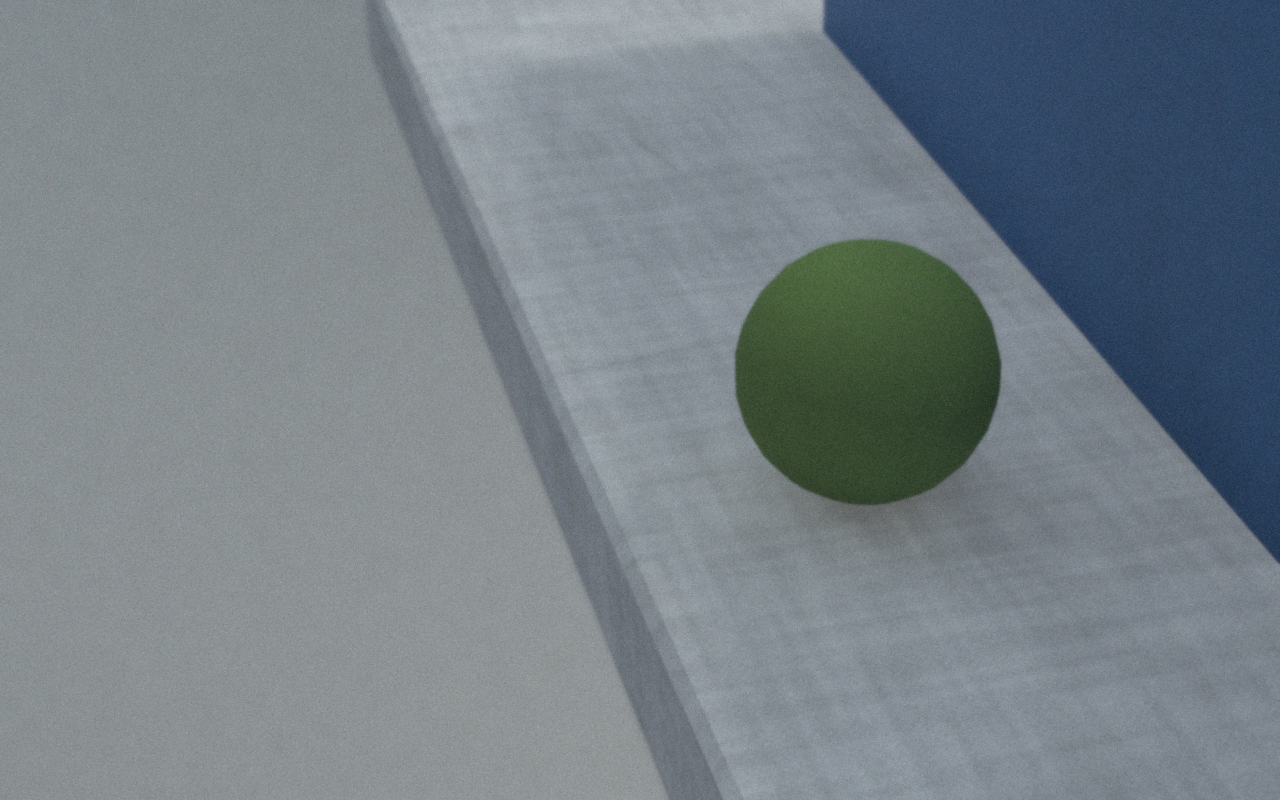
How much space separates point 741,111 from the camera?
49.7 cm

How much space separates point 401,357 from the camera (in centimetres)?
241.4

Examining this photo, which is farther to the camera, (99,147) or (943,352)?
(99,147)

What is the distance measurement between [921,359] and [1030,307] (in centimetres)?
9.2

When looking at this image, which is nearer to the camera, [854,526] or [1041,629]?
[1041,629]

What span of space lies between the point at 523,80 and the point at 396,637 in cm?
145.3

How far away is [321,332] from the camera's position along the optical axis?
2478 mm

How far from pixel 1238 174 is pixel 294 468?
1941 mm

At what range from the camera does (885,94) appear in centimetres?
49.7

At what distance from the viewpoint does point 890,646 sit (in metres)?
0.31

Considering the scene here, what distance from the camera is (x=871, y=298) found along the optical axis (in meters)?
0.32

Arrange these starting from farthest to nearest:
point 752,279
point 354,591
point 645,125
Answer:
1. point 354,591
2. point 645,125
3. point 752,279

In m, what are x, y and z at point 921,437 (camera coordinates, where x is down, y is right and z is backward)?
(0.006, 0.043, -0.319)

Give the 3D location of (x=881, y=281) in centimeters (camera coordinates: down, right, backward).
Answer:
(-1.8, 3.7, -32.1)

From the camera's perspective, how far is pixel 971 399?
322mm

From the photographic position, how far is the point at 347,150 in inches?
117.08

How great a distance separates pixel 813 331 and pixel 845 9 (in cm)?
22.1
